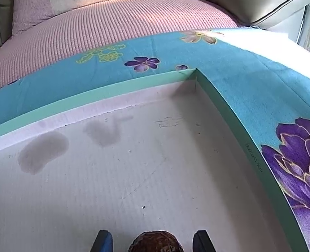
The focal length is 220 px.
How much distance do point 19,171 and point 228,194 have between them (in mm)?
196

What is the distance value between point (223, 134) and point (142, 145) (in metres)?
0.073

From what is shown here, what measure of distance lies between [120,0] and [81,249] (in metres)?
0.675

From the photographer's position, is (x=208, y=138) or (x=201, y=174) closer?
(x=201, y=174)

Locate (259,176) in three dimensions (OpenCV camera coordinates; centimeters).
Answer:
(7.6, 3.3, 14.5)

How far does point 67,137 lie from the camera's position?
21.3cm

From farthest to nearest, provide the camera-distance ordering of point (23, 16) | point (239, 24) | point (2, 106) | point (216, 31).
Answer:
point (23, 16)
point (239, 24)
point (216, 31)
point (2, 106)

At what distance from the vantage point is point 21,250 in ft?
0.437

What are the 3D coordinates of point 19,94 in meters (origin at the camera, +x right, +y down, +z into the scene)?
(-0.209, -0.061, 0.301)

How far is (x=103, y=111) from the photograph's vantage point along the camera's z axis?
23.0 centimetres

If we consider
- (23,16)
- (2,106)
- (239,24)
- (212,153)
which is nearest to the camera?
(212,153)

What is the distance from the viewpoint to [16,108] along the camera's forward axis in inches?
10.84

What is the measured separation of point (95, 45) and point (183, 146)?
1.025 ft

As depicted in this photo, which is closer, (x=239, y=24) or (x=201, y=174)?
(x=201, y=174)

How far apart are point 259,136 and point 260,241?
9.7 centimetres

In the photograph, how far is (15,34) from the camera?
607 mm

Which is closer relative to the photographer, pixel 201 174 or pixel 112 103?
pixel 201 174

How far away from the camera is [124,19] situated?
456 millimetres

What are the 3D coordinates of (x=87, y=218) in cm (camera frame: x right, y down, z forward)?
(-5.2, 6.8, 15.0)

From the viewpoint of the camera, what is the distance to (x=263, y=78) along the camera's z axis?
0.850 feet

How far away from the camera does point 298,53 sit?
32.2cm

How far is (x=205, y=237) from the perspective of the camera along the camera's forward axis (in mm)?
96

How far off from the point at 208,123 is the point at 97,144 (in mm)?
106
